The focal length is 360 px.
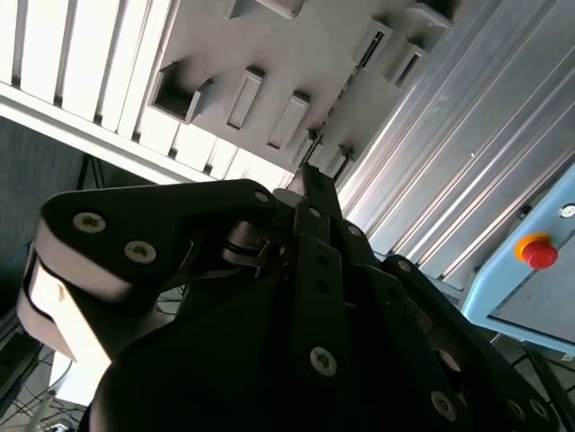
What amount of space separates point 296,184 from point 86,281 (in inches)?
3.98

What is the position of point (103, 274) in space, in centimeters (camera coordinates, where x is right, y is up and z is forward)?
(-3.6, -1.2, 7.0)

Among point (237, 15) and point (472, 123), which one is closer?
point (237, 15)

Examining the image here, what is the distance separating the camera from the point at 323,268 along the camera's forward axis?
0.10 m

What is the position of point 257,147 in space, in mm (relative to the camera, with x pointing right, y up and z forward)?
(-29, 66, 361)

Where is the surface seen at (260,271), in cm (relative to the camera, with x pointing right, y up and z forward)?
(-0.8, -1.9, 11.5)

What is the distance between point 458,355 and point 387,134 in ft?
0.94

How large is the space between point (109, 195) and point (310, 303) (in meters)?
0.06

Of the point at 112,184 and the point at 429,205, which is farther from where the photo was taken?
the point at 112,184

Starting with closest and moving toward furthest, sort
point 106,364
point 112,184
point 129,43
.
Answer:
point 106,364 < point 129,43 < point 112,184

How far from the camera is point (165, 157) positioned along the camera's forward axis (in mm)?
380

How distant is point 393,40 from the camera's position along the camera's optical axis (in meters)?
0.30

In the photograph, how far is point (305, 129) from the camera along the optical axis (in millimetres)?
348

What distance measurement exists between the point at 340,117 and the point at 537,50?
17.9 centimetres

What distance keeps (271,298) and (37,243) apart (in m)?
0.05

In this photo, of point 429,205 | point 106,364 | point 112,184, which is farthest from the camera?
point 112,184

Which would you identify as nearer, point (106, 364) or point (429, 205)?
point (106, 364)

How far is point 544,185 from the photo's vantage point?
376 millimetres

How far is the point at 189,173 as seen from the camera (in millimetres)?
389

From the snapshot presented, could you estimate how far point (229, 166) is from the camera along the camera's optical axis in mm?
383

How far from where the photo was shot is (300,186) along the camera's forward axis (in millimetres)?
153

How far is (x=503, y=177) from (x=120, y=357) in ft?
1.35

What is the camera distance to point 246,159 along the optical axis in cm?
37.8
